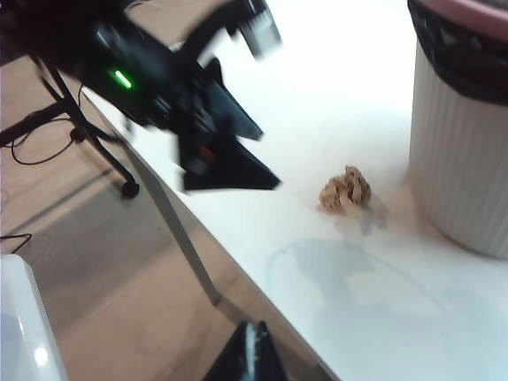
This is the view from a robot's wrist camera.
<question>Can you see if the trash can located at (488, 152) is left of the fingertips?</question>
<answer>No</answer>
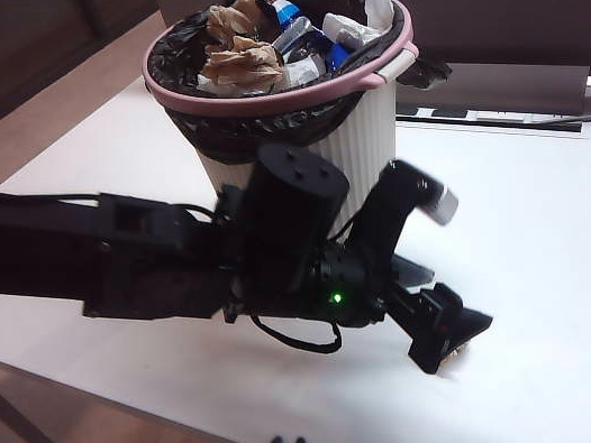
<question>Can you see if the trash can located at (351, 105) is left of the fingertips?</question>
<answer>No</answer>
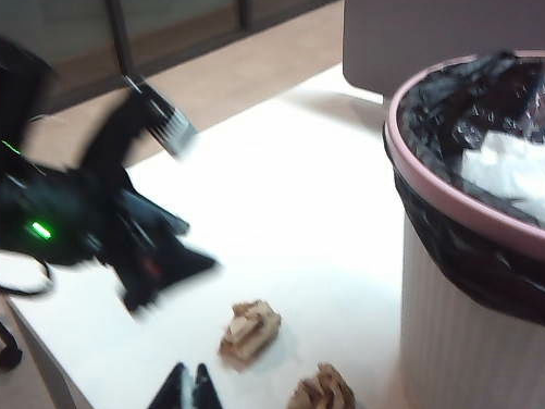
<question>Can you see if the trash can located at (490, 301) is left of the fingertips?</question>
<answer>No</answer>
